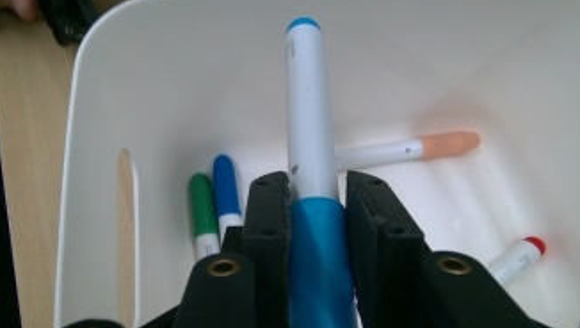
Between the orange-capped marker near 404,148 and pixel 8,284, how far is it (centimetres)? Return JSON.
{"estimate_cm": 32.3}

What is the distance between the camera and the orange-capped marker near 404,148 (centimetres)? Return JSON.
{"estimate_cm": 28.3}

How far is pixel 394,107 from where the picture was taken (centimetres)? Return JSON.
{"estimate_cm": 27.4}

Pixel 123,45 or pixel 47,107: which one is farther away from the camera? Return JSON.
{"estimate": "pixel 47,107"}

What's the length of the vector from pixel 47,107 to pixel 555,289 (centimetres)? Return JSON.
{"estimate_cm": 39.6}

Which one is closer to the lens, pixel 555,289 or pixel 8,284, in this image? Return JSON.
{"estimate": "pixel 555,289"}

